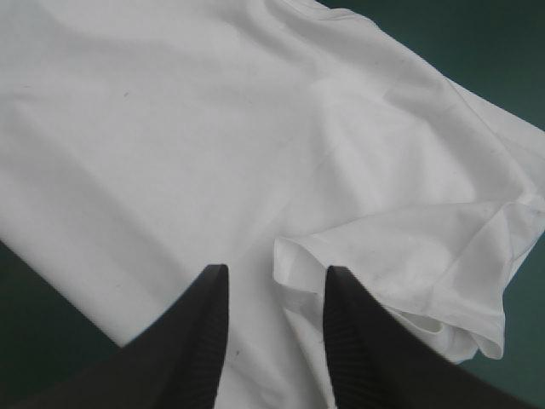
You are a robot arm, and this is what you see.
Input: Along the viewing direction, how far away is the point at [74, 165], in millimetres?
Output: 340 millimetres.
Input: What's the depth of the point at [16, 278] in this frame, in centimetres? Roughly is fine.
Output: 32 centimetres.
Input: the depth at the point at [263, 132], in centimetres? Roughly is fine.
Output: 35 centimetres.
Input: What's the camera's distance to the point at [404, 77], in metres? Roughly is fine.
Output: 0.36 metres.
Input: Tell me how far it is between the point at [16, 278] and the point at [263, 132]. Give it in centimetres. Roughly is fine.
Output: 22 centimetres.
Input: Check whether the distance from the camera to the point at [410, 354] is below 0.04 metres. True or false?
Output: False.
